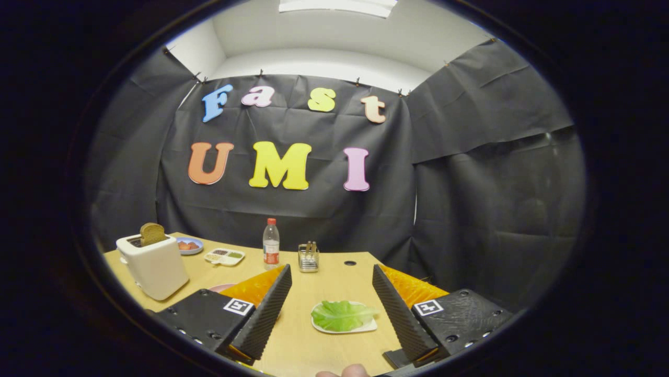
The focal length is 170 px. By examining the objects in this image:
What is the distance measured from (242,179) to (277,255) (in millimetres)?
606

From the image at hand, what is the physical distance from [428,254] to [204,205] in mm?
1451

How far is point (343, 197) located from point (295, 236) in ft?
1.31

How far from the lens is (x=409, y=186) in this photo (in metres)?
1.10

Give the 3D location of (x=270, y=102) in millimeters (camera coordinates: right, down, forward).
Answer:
(-492, -724, 966)

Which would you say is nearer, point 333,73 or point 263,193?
point 263,193

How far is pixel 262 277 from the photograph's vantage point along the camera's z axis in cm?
10.8

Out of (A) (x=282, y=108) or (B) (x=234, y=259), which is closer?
(B) (x=234, y=259)

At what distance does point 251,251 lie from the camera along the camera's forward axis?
2.429 feet

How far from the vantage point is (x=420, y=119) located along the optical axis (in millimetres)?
1048

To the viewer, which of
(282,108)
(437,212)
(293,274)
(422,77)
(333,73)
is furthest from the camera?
(422,77)

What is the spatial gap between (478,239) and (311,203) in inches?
37.64

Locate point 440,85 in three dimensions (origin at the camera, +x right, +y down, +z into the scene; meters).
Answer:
(0.701, -0.840, 0.769)

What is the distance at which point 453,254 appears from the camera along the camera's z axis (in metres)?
0.68

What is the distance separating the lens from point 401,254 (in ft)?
3.48

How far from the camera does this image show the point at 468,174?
0.68m

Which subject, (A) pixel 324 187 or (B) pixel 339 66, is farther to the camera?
(B) pixel 339 66

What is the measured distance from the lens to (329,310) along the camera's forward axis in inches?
12.31

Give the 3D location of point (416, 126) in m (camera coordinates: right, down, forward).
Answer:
(0.588, -0.563, 1.107)

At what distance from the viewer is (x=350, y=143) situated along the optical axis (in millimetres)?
1087

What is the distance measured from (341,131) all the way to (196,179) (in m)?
1.06

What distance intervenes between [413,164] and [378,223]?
0.55m

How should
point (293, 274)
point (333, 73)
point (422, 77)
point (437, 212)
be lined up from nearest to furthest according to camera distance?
point (293, 274) < point (437, 212) < point (333, 73) < point (422, 77)
